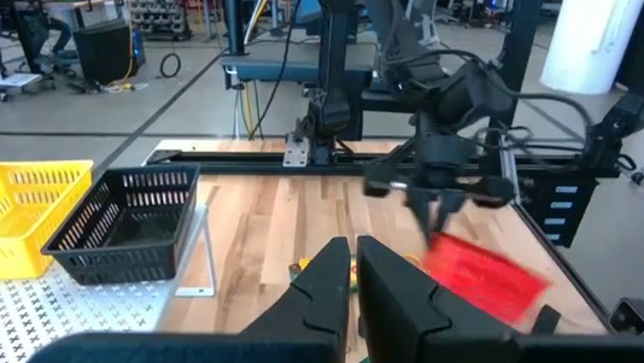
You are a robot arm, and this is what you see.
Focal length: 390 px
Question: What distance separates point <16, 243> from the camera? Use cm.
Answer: 33.7 cm

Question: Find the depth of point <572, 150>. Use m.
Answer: 0.879 m

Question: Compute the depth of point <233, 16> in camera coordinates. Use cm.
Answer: 112.5 cm

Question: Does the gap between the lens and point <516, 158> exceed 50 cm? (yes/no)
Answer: yes

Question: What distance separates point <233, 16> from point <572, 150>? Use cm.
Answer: 94.8 cm

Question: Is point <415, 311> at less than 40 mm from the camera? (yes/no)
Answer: no

